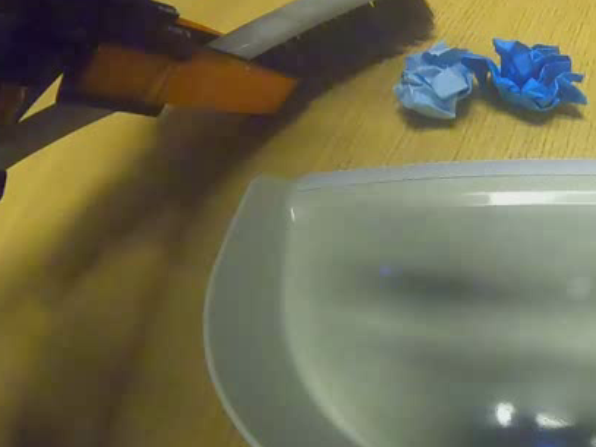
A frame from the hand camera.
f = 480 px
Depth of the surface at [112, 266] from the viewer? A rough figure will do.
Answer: 27 cm
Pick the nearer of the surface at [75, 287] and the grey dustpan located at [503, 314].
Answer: The grey dustpan located at [503, 314]
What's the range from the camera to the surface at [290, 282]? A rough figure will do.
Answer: 19 cm
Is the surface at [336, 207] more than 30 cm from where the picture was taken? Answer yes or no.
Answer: No
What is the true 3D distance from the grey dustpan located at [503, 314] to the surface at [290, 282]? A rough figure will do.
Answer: 8 cm
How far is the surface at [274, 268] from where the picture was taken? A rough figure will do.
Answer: 19 cm
